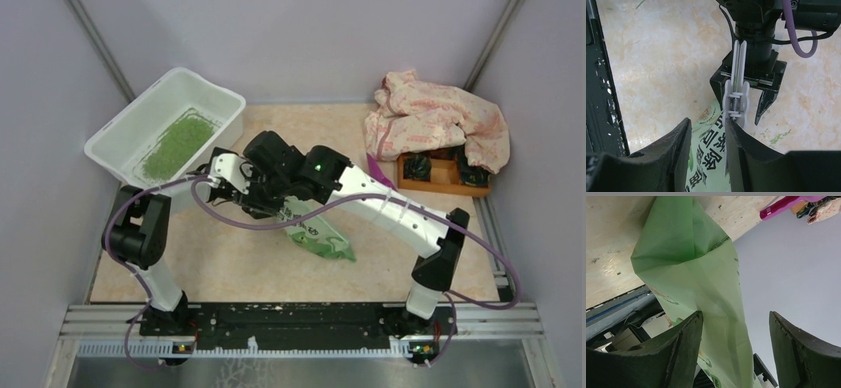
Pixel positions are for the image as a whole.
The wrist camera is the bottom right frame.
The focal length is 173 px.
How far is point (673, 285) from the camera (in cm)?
14.2
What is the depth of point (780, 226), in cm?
70.5
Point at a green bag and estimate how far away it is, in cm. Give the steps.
Location: (695, 276)
Opposite edges: (651, 209), (752, 356)
Size in pixels = sqrt((752 - 651)^2 + (356 - 209)^2) = 178 px
Actual size ≈ 14.2 cm
Depth = focal length * actual size / size in pixels = 173 * 14.2 / 178 = 13.8 cm
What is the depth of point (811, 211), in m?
0.55
